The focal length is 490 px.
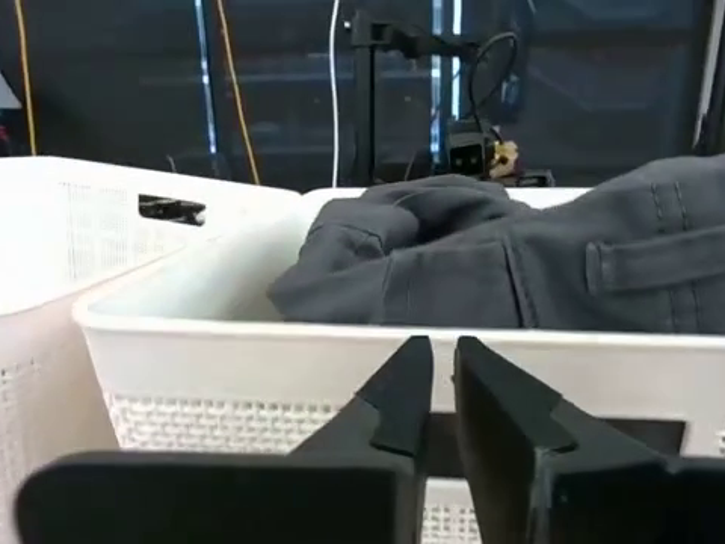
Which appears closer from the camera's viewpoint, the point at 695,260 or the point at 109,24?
the point at 695,260

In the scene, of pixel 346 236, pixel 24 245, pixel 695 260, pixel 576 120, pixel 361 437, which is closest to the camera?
pixel 361 437

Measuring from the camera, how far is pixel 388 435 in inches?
2.46

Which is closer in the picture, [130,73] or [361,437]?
[361,437]

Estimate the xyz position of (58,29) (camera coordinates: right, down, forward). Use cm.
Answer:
(-185.5, -147.9, 305.4)

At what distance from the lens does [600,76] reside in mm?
2897

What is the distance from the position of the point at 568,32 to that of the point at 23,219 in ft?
10.268

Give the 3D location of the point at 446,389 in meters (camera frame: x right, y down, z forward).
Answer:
(0.023, 0.032, 0.133)

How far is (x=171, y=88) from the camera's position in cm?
310.8

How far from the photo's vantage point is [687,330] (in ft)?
0.414

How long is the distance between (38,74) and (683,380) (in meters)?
3.844

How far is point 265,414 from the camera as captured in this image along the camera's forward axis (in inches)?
5.86

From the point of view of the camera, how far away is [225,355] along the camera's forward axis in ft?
0.469

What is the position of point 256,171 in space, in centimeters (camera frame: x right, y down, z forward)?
(-68.7, -65.0, 321.1)

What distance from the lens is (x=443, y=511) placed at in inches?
5.78

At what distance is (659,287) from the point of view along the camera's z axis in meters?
0.125

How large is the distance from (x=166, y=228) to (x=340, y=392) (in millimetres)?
465

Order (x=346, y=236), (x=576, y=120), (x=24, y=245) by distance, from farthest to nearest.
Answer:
(x=576, y=120) > (x=24, y=245) > (x=346, y=236)

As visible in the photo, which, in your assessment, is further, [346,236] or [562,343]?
[346,236]

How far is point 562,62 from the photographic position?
2.891 m

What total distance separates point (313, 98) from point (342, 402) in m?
3.196

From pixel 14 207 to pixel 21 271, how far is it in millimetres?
66

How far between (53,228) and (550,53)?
3.025 m
